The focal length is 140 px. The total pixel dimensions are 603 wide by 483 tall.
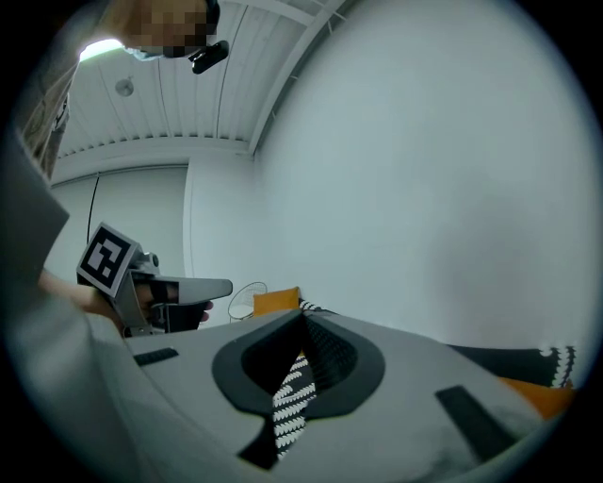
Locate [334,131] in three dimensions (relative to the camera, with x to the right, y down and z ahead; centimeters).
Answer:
(18.6, -64.1, 71.4)

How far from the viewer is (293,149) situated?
1.114 m

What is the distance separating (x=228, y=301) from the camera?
1587mm

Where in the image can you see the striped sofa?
(289, 406)

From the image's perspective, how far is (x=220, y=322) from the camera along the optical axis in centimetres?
148.5

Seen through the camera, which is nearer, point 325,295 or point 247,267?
point 325,295

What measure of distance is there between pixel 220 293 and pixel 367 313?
663 millimetres

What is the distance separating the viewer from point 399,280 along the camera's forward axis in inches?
18.84

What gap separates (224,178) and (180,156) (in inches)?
30.40

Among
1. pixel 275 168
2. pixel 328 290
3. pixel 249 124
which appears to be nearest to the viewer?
pixel 328 290

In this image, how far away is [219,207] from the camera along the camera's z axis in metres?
1.733

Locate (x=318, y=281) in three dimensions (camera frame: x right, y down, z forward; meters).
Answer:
(0.107, 0.272, 0.909)

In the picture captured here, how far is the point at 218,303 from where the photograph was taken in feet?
5.011

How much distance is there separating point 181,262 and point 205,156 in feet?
5.124

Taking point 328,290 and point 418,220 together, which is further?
point 328,290

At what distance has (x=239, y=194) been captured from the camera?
1.892m

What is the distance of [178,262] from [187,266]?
0.839ft

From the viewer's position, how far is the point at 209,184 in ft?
5.581
